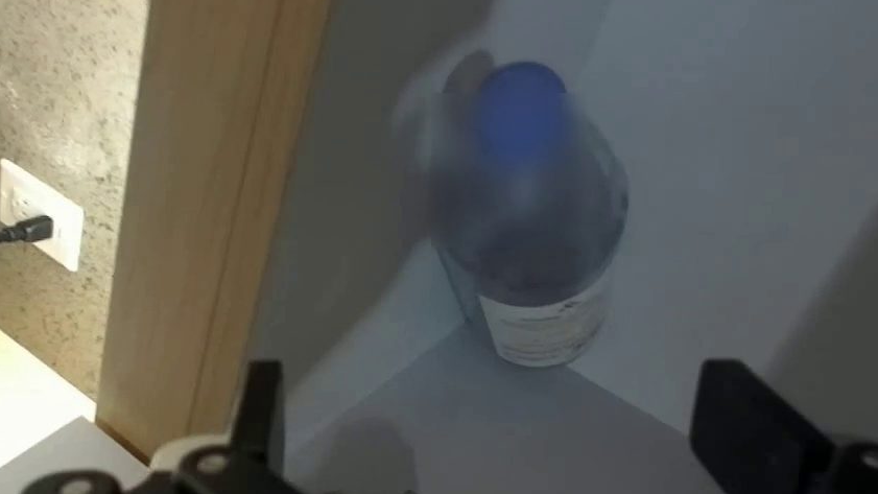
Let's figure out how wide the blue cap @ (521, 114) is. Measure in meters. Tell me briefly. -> Edge to edge, the blue cap @ (521, 114) spans 0.031 m.
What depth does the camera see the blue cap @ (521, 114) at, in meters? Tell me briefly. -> The depth of the blue cap @ (521, 114) is 0.250 m.
